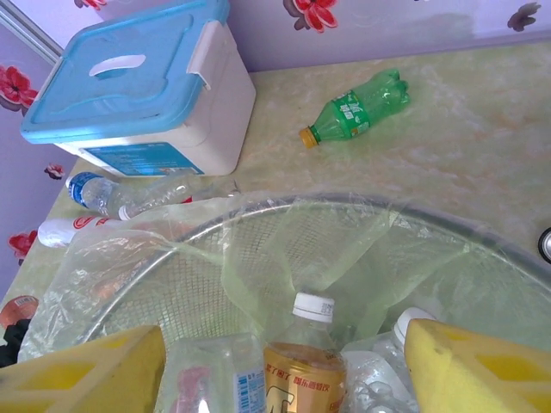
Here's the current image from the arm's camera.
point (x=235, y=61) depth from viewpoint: 20.7 inches
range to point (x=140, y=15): 21.0 inches
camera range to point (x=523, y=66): 17.7 inches
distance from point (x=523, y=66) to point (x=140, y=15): 22.5 inches
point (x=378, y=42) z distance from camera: 21.5 inches
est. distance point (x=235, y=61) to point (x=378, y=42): 9.3 inches
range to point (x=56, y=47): 29.2 inches
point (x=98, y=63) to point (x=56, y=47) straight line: 13.1 inches
